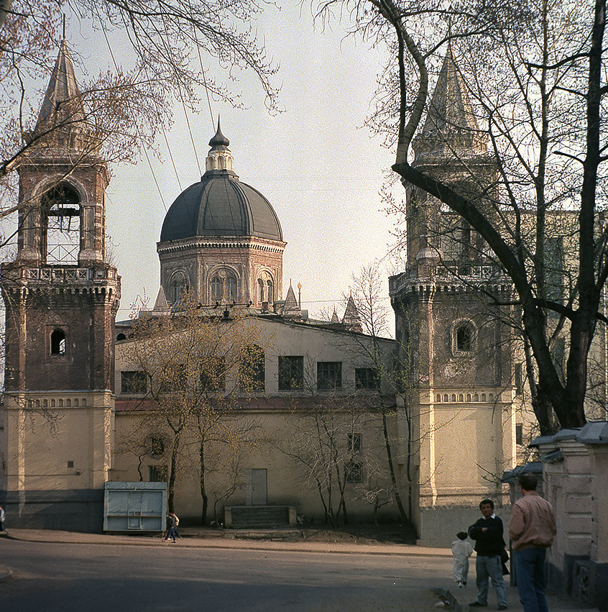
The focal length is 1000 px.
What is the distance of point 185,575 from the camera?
20.2 meters

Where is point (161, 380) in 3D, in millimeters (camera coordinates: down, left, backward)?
(3159, 6091, -42486)

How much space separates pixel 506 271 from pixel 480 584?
16.4 ft

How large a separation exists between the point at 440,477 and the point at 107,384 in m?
14.6

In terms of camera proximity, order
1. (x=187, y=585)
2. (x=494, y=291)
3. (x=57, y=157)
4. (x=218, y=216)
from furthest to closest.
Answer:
(x=218, y=216), (x=57, y=157), (x=494, y=291), (x=187, y=585)

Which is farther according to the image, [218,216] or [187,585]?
[218,216]

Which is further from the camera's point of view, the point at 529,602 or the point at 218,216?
the point at 218,216

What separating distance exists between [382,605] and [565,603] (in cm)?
278

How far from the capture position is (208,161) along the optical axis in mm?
76344

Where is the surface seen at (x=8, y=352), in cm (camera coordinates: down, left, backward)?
(194, 1223, -4094)

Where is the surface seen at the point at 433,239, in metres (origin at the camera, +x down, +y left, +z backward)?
(-1.36, -2.64, -20.44)

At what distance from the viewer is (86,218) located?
41919 millimetres

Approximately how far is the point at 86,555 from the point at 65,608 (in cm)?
1461

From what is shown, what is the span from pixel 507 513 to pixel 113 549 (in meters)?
13.3

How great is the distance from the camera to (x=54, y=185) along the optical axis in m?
20.4

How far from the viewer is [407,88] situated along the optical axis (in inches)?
624

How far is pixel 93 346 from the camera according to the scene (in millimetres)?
42055

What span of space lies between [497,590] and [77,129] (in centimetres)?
1225

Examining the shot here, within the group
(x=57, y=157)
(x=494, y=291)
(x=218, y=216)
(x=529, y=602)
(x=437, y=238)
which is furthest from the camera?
(x=218, y=216)

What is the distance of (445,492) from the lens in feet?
136

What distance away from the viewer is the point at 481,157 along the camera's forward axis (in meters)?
19.1

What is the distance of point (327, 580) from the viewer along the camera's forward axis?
20.0m

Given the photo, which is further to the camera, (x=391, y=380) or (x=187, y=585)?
(x=391, y=380)
